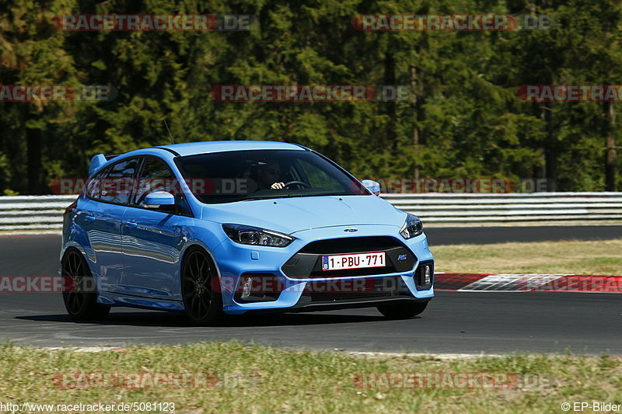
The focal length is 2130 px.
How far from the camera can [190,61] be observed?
7294 centimetres

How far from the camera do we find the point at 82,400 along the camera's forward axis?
37.1 feet

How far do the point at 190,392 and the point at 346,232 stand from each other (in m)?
5.40

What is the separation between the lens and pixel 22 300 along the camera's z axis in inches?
985

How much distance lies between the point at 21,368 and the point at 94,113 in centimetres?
5850

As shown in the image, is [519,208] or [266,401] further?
[519,208]

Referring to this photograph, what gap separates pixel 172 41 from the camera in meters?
70.9

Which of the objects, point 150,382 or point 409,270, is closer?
point 150,382

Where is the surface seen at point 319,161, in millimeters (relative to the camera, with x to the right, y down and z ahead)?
(83, -420, 19844)

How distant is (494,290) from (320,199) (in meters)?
7.76

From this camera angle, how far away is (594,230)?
49.7 metres

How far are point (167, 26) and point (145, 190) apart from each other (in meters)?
50.6

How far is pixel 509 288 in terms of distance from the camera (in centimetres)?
2558

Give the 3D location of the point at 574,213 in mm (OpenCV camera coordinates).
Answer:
(7118, 168, 57594)

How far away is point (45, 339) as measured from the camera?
54.7 ft

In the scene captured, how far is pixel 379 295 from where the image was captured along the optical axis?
17.0m

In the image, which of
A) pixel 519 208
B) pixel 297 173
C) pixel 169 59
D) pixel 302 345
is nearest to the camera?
pixel 302 345

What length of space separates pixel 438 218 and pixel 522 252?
18.0 meters

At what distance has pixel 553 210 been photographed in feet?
188

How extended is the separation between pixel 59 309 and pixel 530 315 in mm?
6498

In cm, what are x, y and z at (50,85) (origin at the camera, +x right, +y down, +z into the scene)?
(-872, -407, 7137)

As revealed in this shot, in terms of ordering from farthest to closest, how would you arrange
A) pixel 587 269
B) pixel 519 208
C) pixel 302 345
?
pixel 519 208 → pixel 587 269 → pixel 302 345
